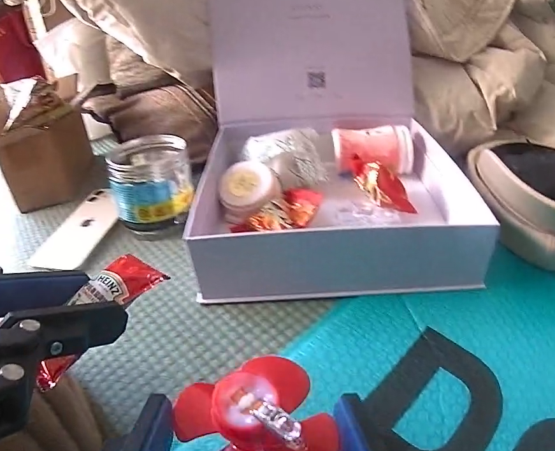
1. What distance separates the spot at pixel (144, 249) from the small red fan located at (255, 430) (cm)?
29
2. What distance separates the spot at pixel (73, 110) from the spot at pixel (267, 375) (cm)?
40
3. What distance separates the spot at pixel (373, 296) from the spot at pixel (436, 291) (cm)?
5
4. What distance separates the spot at pixel (506, 390) from the spot at pixel (316, 434) (cm)?
18
5. In this image, which is closer: the small red fan located at (255, 430) or the spot at pixel (144, 249)?
small red fan located at (255, 430)
